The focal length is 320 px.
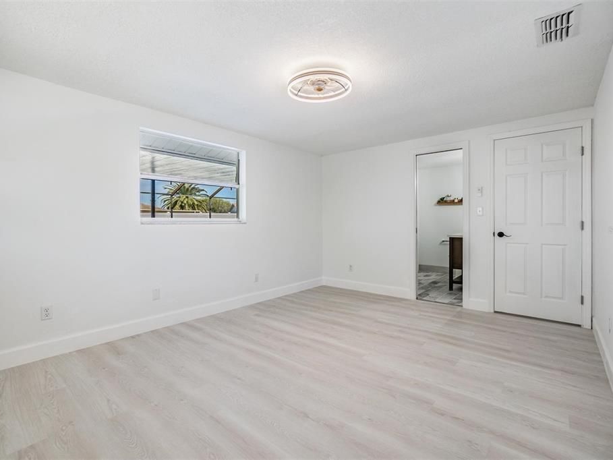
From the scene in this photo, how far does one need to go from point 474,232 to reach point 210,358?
3547 millimetres

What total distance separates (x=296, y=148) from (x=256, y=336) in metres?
3.17

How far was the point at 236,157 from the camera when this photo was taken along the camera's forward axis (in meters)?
4.47

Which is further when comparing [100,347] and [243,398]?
[100,347]

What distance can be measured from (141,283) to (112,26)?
2.38 meters

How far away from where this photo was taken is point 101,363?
260 cm

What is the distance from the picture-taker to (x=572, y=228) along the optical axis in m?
3.58

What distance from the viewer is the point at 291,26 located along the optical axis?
1998mm

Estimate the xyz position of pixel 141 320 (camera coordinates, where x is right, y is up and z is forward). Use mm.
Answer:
(-1755, -962, 3355)

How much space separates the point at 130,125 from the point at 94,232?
3.81 ft

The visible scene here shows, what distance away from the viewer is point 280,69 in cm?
254

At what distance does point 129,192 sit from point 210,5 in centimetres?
216

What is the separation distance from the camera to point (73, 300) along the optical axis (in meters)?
2.89

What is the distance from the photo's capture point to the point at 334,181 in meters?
5.72

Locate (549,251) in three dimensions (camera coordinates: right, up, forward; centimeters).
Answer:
(281, -25, 372)

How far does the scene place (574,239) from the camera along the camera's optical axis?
3580 mm

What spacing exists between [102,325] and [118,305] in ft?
0.74

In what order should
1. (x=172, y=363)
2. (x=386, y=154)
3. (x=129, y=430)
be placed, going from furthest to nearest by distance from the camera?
(x=386, y=154), (x=172, y=363), (x=129, y=430)

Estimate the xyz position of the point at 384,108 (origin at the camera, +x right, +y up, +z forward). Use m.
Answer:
(0.83, 1.30, 3.44)

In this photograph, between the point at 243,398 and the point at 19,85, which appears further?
the point at 19,85

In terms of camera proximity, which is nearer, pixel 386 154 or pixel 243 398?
pixel 243 398

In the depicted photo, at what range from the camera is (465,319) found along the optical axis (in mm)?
3791

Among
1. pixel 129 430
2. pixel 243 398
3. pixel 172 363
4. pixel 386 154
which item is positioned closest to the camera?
pixel 129 430
